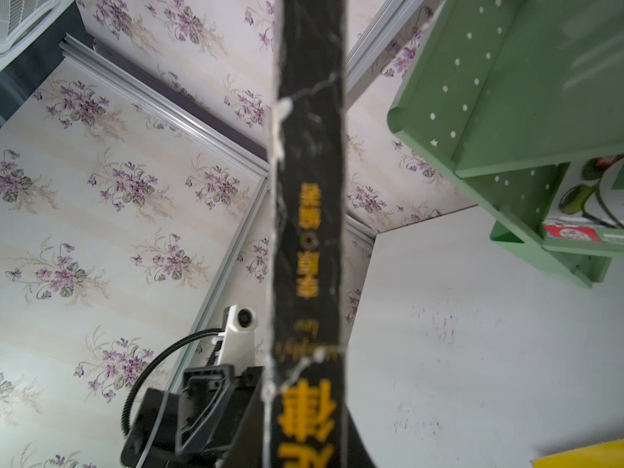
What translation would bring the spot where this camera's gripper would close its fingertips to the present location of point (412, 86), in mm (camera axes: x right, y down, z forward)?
(98, -177, 155)

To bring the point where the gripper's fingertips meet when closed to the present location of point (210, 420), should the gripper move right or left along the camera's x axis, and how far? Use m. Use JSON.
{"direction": "left", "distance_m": 0.087}

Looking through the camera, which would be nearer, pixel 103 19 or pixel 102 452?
pixel 102 452

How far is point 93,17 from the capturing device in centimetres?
56.8

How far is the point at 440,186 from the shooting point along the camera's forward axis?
2.114ft

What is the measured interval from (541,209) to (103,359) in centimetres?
79.4

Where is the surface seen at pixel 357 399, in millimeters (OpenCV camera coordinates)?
(102, 356, 618)

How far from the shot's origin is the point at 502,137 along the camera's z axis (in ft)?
0.782

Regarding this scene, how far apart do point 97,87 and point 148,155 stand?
0.618ft

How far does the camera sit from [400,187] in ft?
2.296

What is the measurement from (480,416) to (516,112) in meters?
0.395

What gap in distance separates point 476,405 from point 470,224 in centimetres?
31.5

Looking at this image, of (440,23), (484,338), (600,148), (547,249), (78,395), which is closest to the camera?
(600,148)

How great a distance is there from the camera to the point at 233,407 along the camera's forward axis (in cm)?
27.8

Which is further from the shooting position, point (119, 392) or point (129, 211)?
point (129, 211)

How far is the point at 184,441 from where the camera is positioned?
239 millimetres

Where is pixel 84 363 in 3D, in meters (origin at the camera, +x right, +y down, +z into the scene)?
(-0.477, 0.253, 0.511)

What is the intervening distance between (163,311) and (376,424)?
52.2cm

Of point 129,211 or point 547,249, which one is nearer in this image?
point 547,249

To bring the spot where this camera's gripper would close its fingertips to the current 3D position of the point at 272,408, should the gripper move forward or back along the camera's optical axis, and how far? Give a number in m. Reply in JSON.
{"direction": "back", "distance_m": 0.046}

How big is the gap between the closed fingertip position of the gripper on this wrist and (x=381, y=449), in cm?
55.3

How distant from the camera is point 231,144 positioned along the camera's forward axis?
2.334ft

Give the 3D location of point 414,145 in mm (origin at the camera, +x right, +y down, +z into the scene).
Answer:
(95, -79, 258)

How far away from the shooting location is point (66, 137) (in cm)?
56.0

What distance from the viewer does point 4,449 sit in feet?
1.419

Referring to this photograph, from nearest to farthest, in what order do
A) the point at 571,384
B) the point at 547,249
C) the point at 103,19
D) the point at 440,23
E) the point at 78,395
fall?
the point at 440,23, the point at 547,249, the point at 571,384, the point at 78,395, the point at 103,19

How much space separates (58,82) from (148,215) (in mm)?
351
